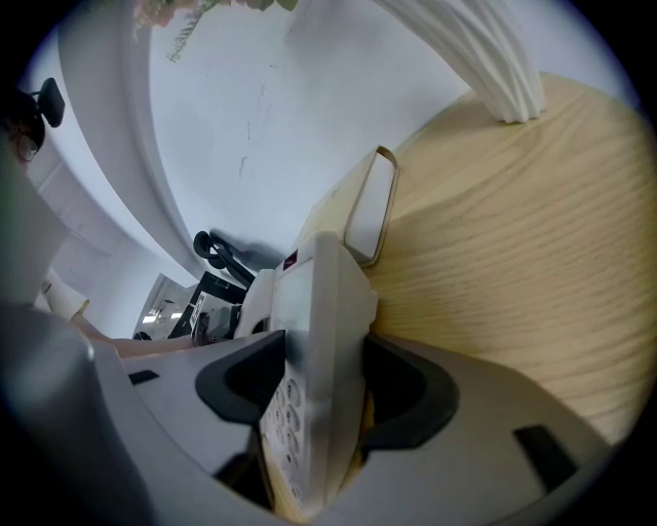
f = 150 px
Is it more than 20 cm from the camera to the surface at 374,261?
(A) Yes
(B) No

(B)

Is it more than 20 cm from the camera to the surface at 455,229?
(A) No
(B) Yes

(A)

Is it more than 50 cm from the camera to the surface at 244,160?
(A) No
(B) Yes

(A)

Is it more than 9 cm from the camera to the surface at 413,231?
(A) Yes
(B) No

(A)

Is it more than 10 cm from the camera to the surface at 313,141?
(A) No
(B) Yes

(B)

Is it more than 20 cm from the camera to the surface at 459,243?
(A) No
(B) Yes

(A)

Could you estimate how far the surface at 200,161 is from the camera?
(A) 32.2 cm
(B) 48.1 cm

(A)

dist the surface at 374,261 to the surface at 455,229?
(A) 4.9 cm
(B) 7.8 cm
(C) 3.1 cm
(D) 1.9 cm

(B)

